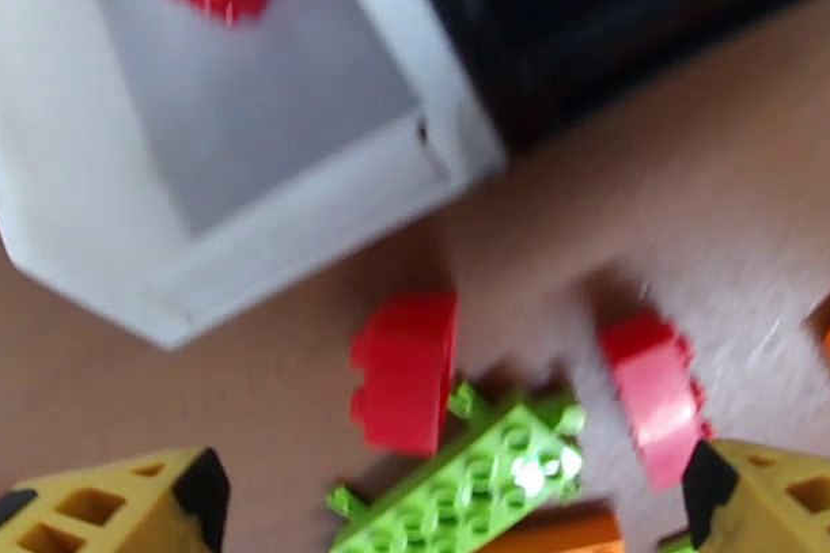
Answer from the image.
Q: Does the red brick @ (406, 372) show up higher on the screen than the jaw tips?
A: Yes
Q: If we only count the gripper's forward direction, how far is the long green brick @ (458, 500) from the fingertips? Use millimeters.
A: About 47 mm
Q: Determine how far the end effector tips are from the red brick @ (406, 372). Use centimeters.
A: About 4.8 cm
